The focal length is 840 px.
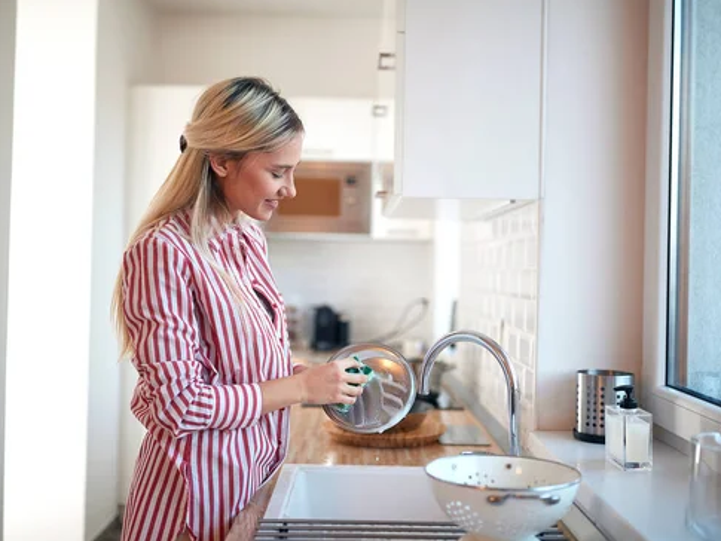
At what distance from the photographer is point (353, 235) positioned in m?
4.40

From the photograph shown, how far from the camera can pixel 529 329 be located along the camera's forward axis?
2024 millimetres

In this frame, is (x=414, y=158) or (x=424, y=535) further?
(x=414, y=158)

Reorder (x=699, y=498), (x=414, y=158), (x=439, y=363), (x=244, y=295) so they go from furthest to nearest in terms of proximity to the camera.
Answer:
(x=439, y=363), (x=414, y=158), (x=244, y=295), (x=699, y=498)

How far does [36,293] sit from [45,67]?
0.98 m

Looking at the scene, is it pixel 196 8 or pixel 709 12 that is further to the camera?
pixel 196 8

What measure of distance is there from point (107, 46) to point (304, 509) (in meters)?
2.79

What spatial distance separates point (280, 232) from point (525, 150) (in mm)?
2629

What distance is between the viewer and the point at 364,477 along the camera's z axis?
175cm

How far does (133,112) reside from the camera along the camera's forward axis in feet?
13.7

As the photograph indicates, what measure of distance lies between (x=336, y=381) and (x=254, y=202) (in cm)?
39

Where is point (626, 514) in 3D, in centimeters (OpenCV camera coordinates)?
(39, 36, 124)

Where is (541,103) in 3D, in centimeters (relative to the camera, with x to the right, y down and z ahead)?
(41, -38, 189)

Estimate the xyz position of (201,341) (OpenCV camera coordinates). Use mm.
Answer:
(-289, 128, 1517)

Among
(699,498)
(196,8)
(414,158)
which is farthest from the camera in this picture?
(196,8)

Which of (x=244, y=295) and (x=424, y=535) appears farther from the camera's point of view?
(x=244, y=295)

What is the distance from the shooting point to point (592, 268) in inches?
75.6

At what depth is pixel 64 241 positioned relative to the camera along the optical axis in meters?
3.62

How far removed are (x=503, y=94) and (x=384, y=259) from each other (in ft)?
9.86

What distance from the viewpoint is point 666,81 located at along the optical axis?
1.81 metres

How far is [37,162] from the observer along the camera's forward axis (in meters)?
3.64

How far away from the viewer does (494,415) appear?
244 centimetres

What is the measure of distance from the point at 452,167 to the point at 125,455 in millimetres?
2806
